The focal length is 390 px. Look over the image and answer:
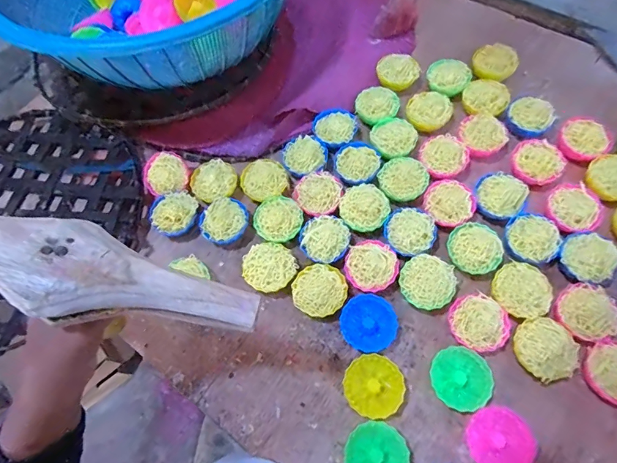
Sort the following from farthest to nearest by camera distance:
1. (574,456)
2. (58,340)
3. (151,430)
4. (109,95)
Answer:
(151,430) > (109,95) > (574,456) > (58,340)

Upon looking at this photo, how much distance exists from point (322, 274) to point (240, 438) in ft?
0.64

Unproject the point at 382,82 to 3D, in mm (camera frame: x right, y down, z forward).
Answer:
(108, -217, 569)

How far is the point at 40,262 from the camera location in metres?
0.25

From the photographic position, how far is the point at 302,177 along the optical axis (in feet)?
1.69

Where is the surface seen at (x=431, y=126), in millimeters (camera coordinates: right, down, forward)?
(167, -143, 531)

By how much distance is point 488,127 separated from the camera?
0.50 meters

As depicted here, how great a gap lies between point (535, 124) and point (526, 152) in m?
0.05

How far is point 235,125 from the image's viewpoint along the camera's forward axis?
1.871 ft

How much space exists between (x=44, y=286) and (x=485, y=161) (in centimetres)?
51.0

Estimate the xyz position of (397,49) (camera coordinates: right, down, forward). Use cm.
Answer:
(14.2, -29.1, 62.3)

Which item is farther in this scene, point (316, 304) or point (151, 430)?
point (151, 430)

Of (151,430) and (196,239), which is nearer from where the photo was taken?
(196,239)

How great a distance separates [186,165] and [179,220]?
0.315ft

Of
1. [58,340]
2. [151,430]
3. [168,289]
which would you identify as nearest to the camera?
[168,289]

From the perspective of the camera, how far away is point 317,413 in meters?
0.42

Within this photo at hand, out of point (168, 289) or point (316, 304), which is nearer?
point (168, 289)

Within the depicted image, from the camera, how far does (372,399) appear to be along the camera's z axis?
0.42m

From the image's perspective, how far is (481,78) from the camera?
1.817 feet

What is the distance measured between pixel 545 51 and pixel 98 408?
144.7cm

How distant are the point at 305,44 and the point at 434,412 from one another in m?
0.55

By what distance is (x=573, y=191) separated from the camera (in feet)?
1.51

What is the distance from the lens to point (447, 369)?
413 millimetres
